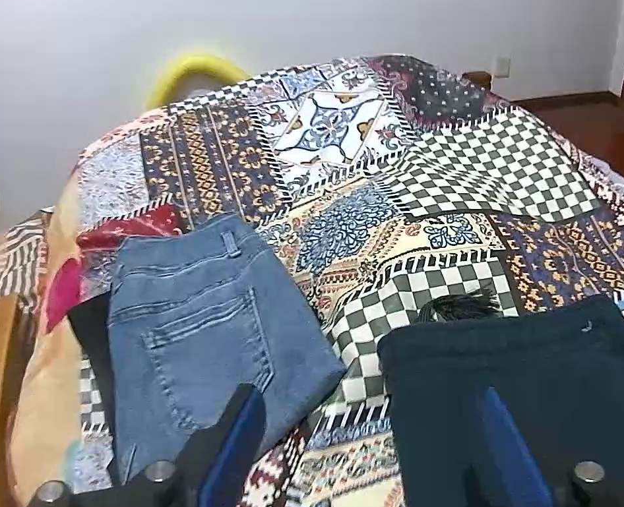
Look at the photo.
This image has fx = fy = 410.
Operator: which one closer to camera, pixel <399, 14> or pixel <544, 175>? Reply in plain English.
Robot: Looks like pixel <544, 175>.
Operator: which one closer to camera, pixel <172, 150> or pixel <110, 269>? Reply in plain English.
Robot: Looks like pixel <110, 269>.
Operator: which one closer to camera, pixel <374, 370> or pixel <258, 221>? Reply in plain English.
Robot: Looks like pixel <374, 370>.
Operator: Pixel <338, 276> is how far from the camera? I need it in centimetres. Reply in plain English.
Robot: Roughly 36.0 cm from the viewpoint.
